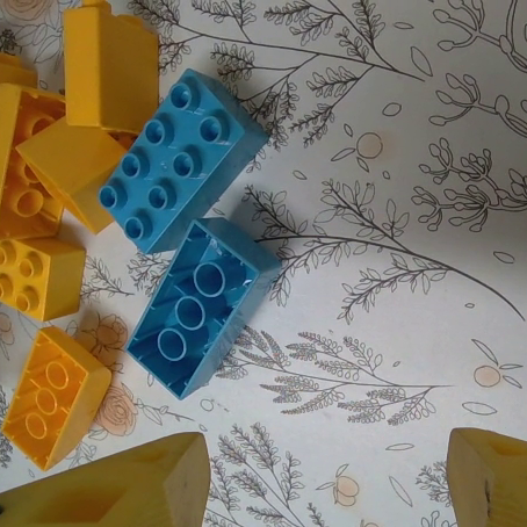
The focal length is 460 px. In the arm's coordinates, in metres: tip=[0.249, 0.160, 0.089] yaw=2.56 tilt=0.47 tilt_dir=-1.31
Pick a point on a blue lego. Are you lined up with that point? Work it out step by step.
Blue lego: at (199, 139)
Going straight down, the gripper lands at: (400, 347)
Error right in the picture ≈ -0.066 m
Error up in the picture ≈ 0.075 m
Picture right, in the arm's axes = (cos(yaw), sin(yaw)) = (cos(2.56), sin(2.56)) = (-0.836, 0.549)
Picture up, in the arm's axes = (-sin(yaw), cos(yaw)) = (-0.549, -0.836)
Move = error right · picture right + error up · picture up = -0.066 · (-0.836, 0.549) + 0.075 · (-0.549, -0.836) = (0.014, -0.099) m
Goal = tip + move = (0.249, 0.160) + (0.014, -0.099) = (0.263, 0.061) m
Distance to move = √(0.014² + (-0.099)²) = 0.100 m
Lined up (within 0.02 m)? 0.100 ≥ 0.02, so no
